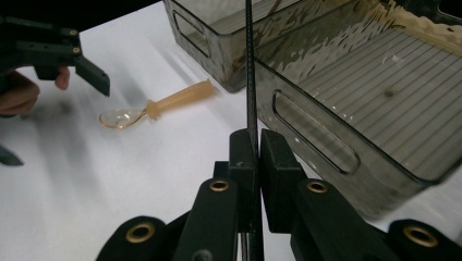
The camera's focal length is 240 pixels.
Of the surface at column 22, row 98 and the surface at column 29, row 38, the surface at column 22, row 98 is lower.
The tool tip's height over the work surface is 0.10 m.
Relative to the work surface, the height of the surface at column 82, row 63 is 0.07 m.
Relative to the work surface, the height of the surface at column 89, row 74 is 0.06 m.
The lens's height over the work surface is 0.20 m.
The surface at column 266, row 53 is 0.07 m above the work surface.
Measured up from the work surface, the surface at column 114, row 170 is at 0.00 m.
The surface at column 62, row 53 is 0.08 m above the work surface.
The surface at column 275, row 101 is 0.05 m above the work surface.
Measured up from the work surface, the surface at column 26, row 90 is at 0.05 m.
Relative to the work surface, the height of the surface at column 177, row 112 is 0.00 m.
